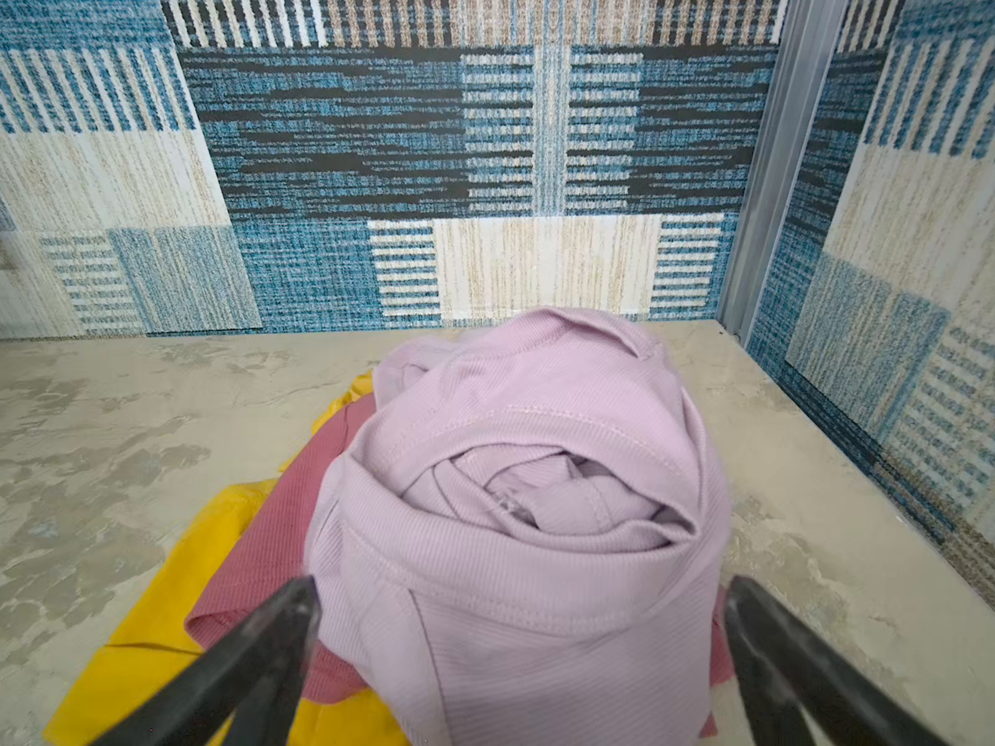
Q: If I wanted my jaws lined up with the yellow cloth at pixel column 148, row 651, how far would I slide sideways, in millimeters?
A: 170 mm to the left, roughly.
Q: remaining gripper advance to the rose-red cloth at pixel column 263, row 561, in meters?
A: About 0.079 m, forward only.
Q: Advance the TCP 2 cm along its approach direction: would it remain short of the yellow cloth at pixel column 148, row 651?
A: yes
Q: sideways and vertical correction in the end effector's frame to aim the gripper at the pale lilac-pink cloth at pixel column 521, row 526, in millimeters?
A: Go 2 mm to the right and 22 mm down.
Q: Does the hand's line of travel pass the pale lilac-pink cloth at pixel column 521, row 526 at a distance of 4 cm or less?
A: yes
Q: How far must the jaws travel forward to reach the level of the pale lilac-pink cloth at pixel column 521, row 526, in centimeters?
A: Still 4.3 cm.
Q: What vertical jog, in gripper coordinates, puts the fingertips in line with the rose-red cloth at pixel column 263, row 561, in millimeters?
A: The gripper's vertical error to the rose-red cloth at pixel column 263, row 561, expressed in its own frame, is 78 mm down.
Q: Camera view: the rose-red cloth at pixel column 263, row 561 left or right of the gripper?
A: Looks like left.
